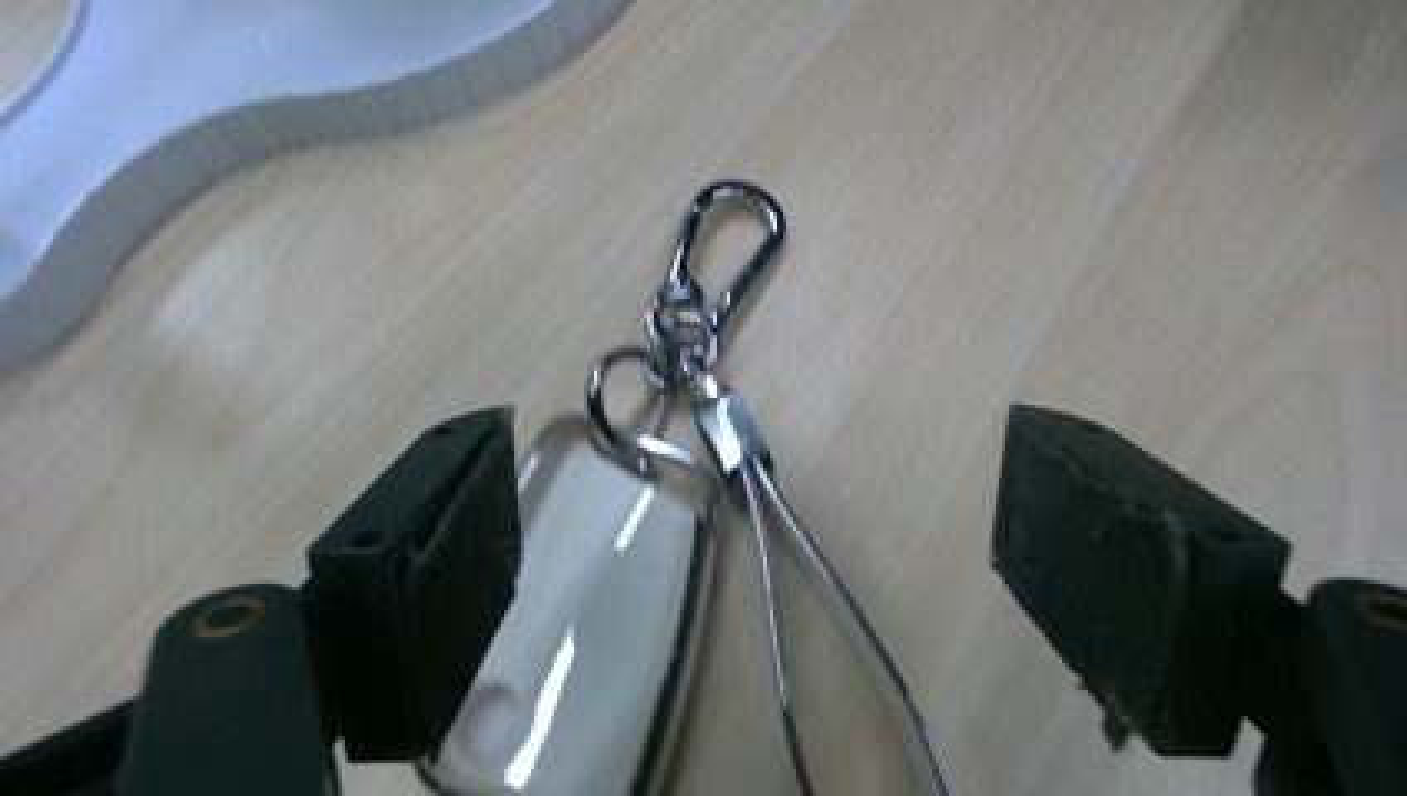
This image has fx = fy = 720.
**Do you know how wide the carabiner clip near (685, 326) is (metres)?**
0.016 metres

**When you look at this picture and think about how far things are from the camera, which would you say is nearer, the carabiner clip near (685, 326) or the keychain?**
the keychain

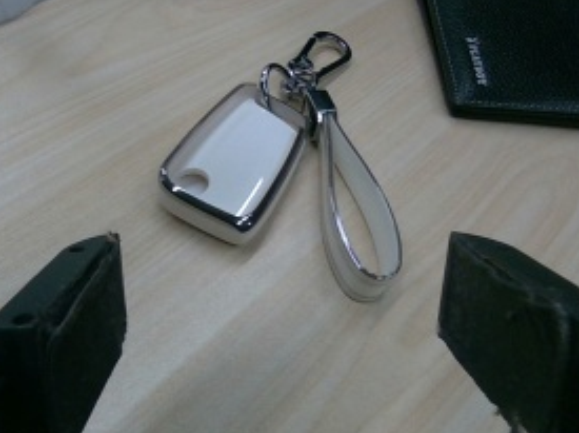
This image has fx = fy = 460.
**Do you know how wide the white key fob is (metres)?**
0.042 metres

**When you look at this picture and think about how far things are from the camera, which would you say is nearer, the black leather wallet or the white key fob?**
the white key fob

